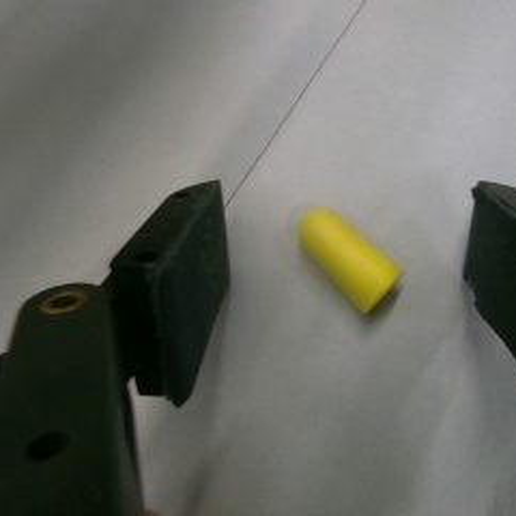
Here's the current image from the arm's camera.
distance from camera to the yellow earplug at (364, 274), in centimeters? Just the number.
9.6
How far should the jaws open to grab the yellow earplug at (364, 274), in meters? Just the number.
0.010
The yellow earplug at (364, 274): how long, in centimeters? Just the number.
2.4
